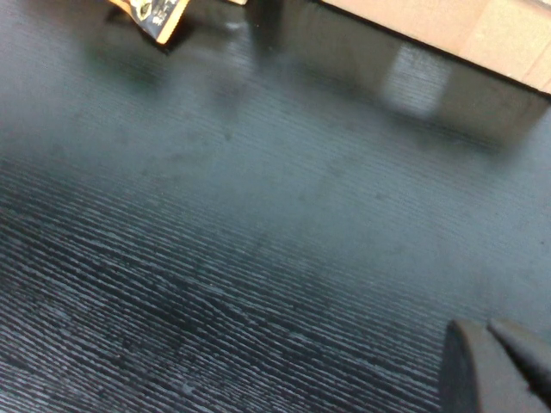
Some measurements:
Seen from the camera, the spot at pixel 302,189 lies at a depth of 0.441 m.
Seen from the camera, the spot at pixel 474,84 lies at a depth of 0.485 m.
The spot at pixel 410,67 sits 0.488 m from the camera.
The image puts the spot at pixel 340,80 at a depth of 0.480 m.
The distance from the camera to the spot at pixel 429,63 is 0.491 m.
